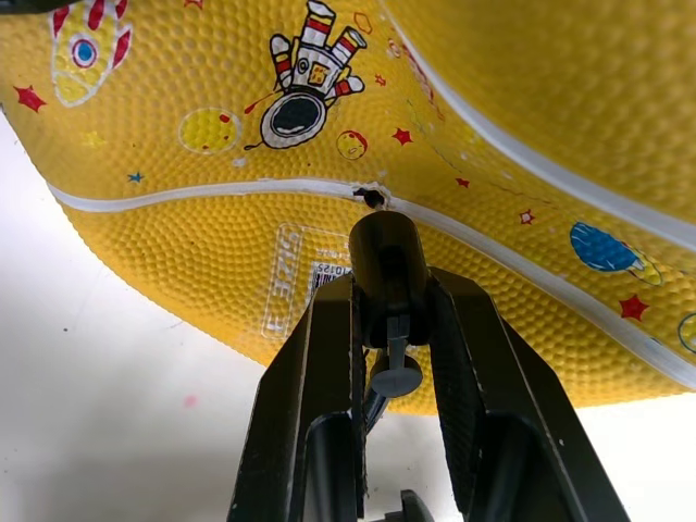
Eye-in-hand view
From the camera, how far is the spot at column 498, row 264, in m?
About 0.106m.
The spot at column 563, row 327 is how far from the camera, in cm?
I'd say 9.6cm.
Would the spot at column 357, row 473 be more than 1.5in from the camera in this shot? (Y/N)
Y
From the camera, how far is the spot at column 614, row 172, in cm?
Roughly 6.2cm from the viewpoint.
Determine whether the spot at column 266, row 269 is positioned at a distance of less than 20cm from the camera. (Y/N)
Y
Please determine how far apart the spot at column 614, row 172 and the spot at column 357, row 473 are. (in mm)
My estimate is 59mm.
